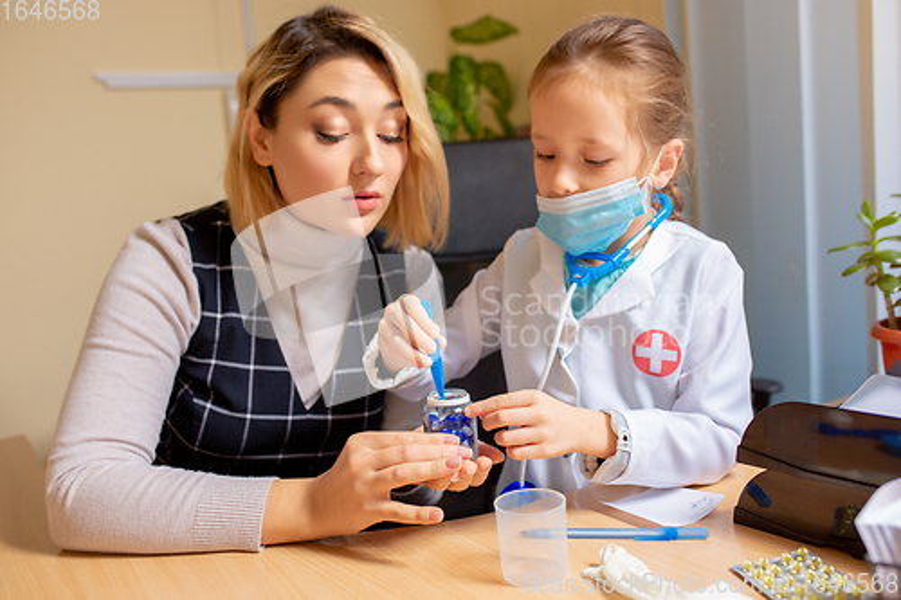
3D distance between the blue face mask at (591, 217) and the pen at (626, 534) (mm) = 295
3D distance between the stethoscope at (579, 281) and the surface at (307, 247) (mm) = 285
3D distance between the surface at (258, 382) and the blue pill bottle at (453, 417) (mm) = 269
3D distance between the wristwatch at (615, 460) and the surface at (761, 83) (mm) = 670
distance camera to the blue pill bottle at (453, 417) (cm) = 82.5
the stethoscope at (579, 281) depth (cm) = 97.2
